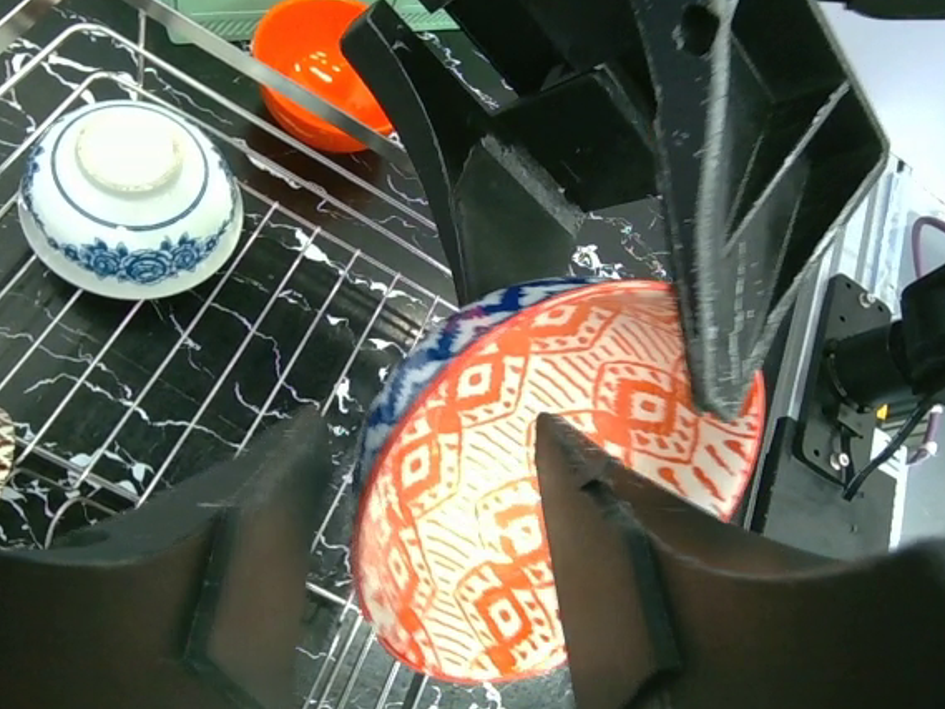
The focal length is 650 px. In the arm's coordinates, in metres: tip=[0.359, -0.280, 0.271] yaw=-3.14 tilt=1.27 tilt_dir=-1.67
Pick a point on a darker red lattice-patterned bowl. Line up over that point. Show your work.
Darker red lattice-patterned bowl: at (450, 552)
Going straight down, the gripper lands at: (414, 440)
Gap right in the image ≈ 0.016 m
Gap up in the image ≈ -0.025 m
Image right, in the arm's axes = (cos(yaw), sin(yaw)) = (cos(-3.14), sin(-3.14)) = (-1.000, -0.002)
Image up, in the arm's axes = (-sin(yaw), cos(yaw)) = (0.002, -1.000)
Move = gap right × image right + gap up × image up = 0.016 × (-1.000, -0.002) + (-0.025) × (0.002, -1.000) = (-0.016, 0.025) m
Goal = tip + move = (0.359, -0.280) + (-0.016, 0.025) = (0.343, -0.255) m
Length of the move = √((-0.016)² + 0.025²) = 0.030 m
Lined up before moving (within 0.02 m)? 0.030 ≥ 0.02, so no
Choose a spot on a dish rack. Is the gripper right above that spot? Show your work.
Dish rack: at (127, 396)
Going straight down, the gripper lands at: (414, 440)
Gap right in the image ≈ -0.100 m
Gap up in the image ≈ 0.072 m
Image right, in the arm's axes = (cos(yaw), sin(yaw)) = (cos(-3.14), sin(-3.14)) = (-1.000, -0.002)
Image up, in the arm's axes = (-sin(yaw), cos(yaw)) = (0.002, -1.000)
Move = gap right × image right + gap up × image up = -0.100 × (-1.000, -0.002) + 0.072 × (0.002, -1.000) = (0.100, -0.072) m
Goal = tip + move = (0.359, -0.280) + (0.100, -0.072) = (0.459, -0.352) m
Length of the move = √(0.100² + (-0.072)²) = 0.123 m
Lined up (within 0.02 m)? 0.123 ≥ 0.02, so no
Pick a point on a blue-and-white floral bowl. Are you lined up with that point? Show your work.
Blue-and-white floral bowl: at (130, 208)
Going straight down, the gripper lands at: (414, 440)
Gap right in the image ≈ -0.106 m
Gap up in the image ≈ 0.146 m
Image right, in the arm's axes = (cos(yaw), sin(yaw)) = (cos(-3.14), sin(-3.14)) = (-1.000, -0.002)
Image up, in the arm's axes = (-sin(yaw), cos(yaw)) = (0.002, -1.000)
Move = gap right × image right + gap up × image up = -0.106 × (-1.000, -0.002) + 0.146 × (0.002, -1.000) = (0.106, -0.146) m
Goal = tip + move = (0.359, -0.280) + (0.106, -0.146) = (0.465, -0.426) m
Length of the move = √(0.106² + (-0.146)²) = 0.180 m
Lined up (within 0.02 m)? 0.180 ≥ 0.02, so no
